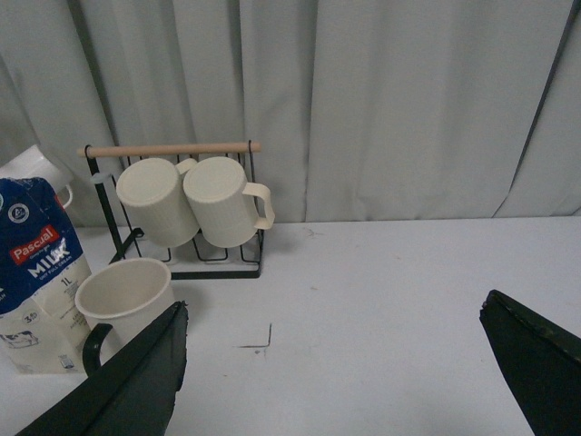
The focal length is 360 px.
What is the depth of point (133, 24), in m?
0.44
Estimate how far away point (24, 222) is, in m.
0.31
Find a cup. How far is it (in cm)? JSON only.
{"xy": [219, 191], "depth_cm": 41.6}
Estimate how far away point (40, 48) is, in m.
0.46
